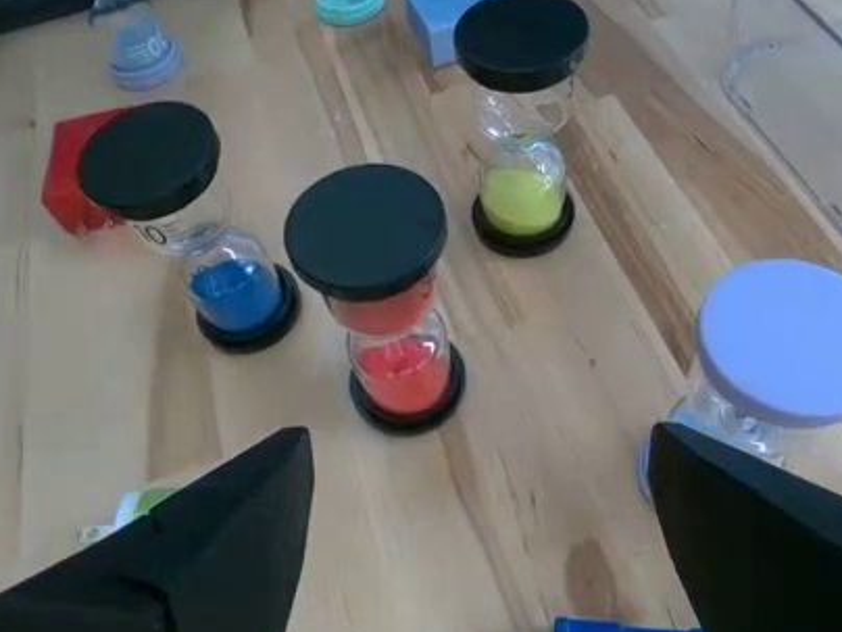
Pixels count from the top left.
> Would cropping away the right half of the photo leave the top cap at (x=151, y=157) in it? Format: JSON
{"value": "yes"}
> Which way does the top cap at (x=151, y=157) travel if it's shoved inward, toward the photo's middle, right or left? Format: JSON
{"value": "right"}
